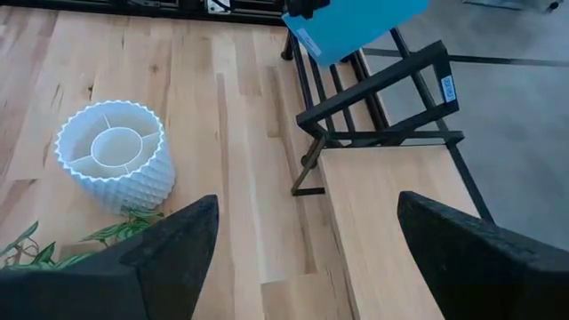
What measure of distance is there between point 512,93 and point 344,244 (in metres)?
2.728

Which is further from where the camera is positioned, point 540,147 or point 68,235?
point 540,147

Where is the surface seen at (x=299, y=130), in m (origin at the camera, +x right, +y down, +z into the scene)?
(0.030, -0.056, 0.564)

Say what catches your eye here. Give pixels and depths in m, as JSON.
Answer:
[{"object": "thin blue book", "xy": [356, 21], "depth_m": 0.509}]

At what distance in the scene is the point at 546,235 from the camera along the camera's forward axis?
170.4 cm

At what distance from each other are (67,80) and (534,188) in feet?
8.086

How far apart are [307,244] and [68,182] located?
0.375 metres

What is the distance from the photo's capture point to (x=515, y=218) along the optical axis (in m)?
1.724

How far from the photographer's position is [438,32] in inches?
98.22

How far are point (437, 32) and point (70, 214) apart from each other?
290.9cm

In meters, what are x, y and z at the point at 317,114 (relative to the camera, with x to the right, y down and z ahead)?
(0.046, -0.061, 0.390)

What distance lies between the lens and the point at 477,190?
1751mm

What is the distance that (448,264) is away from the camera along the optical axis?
0.078 m

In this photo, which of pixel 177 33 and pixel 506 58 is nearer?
pixel 177 33

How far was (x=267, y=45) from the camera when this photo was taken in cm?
66.0

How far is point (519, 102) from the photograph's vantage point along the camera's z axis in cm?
225.0

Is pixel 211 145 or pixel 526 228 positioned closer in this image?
pixel 211 145

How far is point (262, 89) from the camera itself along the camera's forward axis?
23.40 inches
